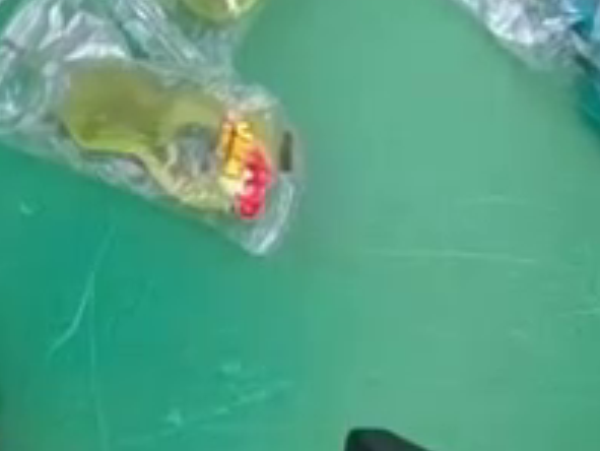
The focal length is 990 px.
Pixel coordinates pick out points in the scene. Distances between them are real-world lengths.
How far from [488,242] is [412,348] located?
1.09 inches

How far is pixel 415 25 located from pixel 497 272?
0.06 m

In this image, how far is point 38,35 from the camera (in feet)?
0.67

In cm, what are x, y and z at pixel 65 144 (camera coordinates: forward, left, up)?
(20.4, 4.9, 1.7)

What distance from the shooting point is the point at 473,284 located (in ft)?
0.74

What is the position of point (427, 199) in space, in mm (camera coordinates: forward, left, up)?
(224, -26, 5)

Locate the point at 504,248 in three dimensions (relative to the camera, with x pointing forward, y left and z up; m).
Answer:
(0.227, -0.042, -0.006)

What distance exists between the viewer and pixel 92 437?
0.700ft

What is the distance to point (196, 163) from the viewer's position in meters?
0.21

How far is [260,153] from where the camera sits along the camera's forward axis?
204 millimetres

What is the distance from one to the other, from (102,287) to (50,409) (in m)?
0.03

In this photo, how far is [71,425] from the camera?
0.698 ft

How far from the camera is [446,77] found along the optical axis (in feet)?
0.74

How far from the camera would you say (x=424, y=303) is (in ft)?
0.74

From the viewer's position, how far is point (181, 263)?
21.6 cm
